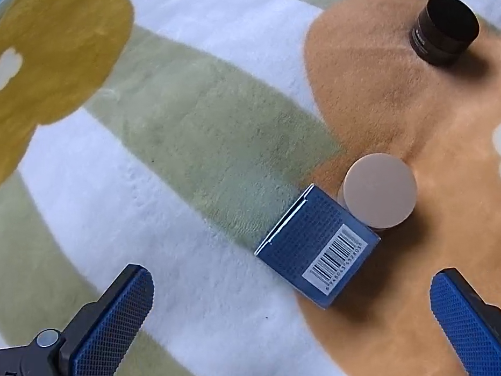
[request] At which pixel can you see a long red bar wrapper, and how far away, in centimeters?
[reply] no long red bar wrapper visible
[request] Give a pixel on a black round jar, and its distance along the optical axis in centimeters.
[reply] column 446, row 29, 16.1 cm
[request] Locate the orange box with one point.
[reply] not in the image
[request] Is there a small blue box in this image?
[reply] yep
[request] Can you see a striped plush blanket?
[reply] yep
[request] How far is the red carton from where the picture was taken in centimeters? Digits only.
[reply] red carton not visible
